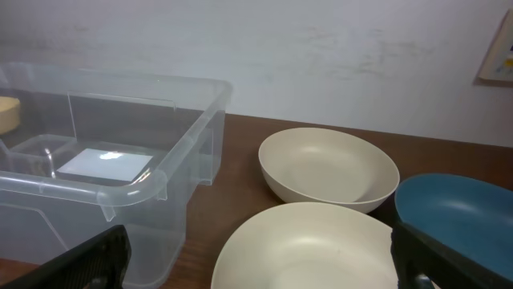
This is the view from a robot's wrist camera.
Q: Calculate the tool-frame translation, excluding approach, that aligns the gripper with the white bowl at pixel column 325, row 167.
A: 120 millimetres right, then 152 millimetres down
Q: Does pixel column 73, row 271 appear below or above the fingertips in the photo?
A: below
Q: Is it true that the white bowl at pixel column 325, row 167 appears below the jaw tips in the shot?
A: no
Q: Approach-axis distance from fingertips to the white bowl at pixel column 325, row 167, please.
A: ~320 millimetres
